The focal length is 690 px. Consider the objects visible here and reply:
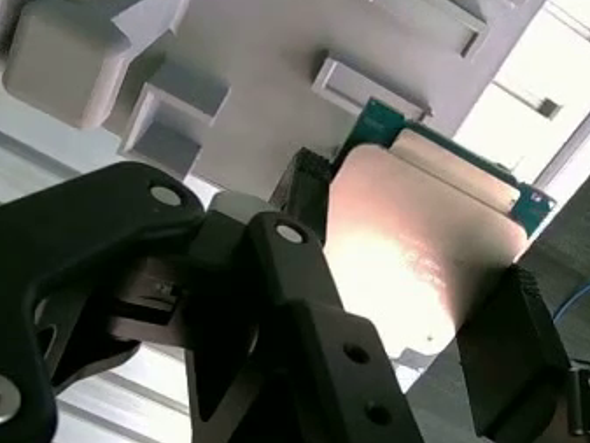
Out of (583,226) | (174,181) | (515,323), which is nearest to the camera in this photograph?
(174,181)

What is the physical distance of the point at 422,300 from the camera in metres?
0.15

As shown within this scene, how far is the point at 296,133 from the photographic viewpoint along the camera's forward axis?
355 mm

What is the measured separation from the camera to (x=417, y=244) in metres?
0.15

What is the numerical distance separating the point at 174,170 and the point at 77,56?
5.06 inches

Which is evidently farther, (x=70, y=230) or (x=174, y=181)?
(x=174, y=181)

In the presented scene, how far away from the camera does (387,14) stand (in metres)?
0.32

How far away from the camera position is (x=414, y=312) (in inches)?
6.02

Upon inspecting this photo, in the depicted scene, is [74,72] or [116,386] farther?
[116,386]

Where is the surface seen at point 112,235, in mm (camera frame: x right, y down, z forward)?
(-25, 2, 97)

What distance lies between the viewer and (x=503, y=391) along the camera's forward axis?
0.13m

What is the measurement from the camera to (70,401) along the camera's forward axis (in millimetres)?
454

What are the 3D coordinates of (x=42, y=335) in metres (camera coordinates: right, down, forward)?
(-0.033, 0.015, 0.091)

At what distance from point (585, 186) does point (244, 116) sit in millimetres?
1057

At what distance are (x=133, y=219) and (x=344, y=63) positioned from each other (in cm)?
24.2

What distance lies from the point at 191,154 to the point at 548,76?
17.9 centimetres

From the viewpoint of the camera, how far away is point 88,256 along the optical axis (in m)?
0.09

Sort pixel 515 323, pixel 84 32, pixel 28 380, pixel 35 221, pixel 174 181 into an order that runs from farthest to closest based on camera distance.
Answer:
1. pixel 84 32
2. pixel 515 323
3. pixel 174 181
4. pixel 35 221
5. pixel 28 380

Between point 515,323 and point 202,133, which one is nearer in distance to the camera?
point 515,323

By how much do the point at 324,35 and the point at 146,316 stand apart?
248 mm

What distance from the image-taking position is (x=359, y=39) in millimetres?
331

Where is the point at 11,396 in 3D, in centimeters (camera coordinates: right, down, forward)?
(-2.7, 1.7, 6.7)
